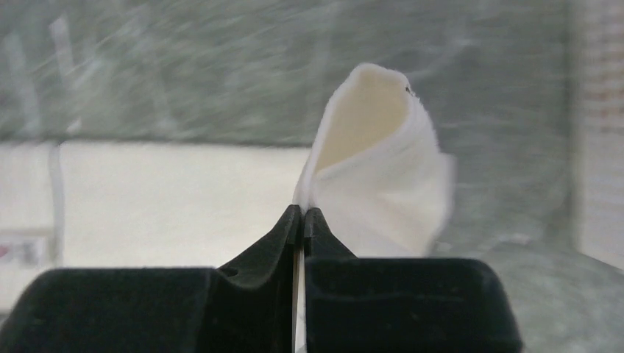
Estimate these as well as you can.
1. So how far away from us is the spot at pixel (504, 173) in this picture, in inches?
12.1 in
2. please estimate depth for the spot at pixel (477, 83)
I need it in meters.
0.298 m
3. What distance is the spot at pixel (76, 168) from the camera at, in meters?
0.279 m
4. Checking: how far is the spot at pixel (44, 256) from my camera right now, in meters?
0.283 m
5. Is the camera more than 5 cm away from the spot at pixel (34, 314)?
No
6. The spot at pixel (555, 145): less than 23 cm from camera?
No
